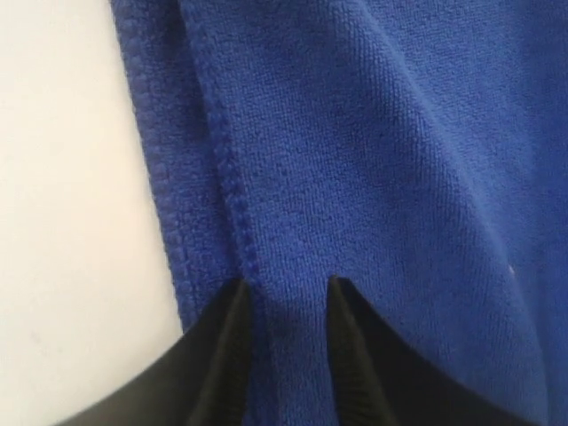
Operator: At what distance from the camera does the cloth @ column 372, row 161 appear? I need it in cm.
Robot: 13.3 centimetres.
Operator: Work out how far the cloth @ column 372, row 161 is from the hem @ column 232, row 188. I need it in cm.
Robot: Looks like 4.4 centimetres.
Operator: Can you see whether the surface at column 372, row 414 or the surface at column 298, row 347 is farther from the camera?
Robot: My answer is the surface at column 298, row 347.
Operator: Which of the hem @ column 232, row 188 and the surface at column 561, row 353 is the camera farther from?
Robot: The surface at column 561, row 353 is farther.
